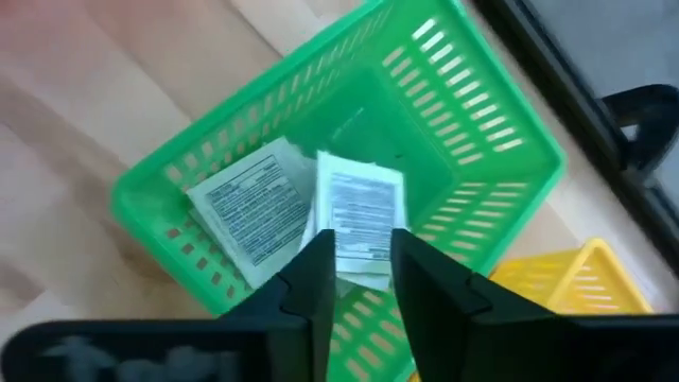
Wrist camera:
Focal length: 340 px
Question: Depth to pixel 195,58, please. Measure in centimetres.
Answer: approx. 16.3 centimetres

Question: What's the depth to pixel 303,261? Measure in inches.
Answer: approx. 3.2 inches

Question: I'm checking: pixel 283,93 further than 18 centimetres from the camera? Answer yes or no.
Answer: no

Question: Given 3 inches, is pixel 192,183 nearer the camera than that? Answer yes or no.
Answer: no

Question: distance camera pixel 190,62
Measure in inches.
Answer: approx. 6.4 inches

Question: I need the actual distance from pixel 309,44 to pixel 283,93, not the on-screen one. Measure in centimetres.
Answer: approx. 2.1 centimetres

